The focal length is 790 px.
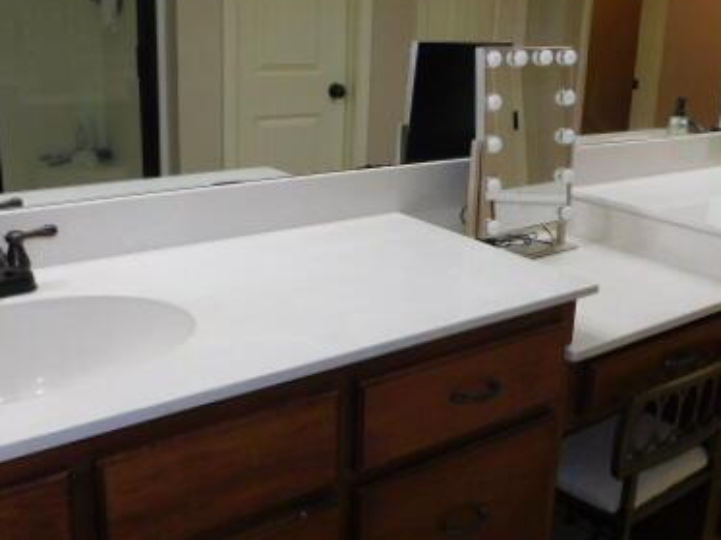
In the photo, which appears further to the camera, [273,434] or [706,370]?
[706,370]

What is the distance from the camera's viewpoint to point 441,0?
1758 millimetres

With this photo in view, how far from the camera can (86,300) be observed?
4.14 ft

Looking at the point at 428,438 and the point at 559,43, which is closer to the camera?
the point at 428,438

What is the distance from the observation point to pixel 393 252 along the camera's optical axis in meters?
1.49

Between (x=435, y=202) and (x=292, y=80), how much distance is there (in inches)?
18.1

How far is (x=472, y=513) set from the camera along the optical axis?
1356 millimetres

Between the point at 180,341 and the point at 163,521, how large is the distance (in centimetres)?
30

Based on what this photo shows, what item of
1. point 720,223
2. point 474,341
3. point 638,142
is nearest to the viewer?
point 474,341

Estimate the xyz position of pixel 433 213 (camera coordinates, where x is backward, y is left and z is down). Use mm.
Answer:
(-1854, -174, -134)

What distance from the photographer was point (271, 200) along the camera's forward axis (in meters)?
1.61

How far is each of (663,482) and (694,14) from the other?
1.46 metres

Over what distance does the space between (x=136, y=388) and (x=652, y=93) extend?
1874 mm

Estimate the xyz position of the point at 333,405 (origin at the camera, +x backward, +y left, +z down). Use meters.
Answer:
(-1.10, 0.04, 0.19)

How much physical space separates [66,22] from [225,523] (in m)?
0.88

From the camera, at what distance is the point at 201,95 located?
1.51 meters

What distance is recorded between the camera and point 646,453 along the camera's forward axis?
1.48 meters

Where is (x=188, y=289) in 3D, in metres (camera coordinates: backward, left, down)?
(-1.29, 0.28, 0.03)

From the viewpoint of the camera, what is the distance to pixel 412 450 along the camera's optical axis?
4.03 feet

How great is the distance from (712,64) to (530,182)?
100 centimetres

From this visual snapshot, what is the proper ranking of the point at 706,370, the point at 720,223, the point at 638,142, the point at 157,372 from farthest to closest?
the point at 638,142, the point at 720,223, the point at 706,370, the point at 157,372

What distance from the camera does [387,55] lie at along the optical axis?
1.71 meters

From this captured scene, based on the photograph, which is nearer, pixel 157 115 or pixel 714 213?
pixel 157 115
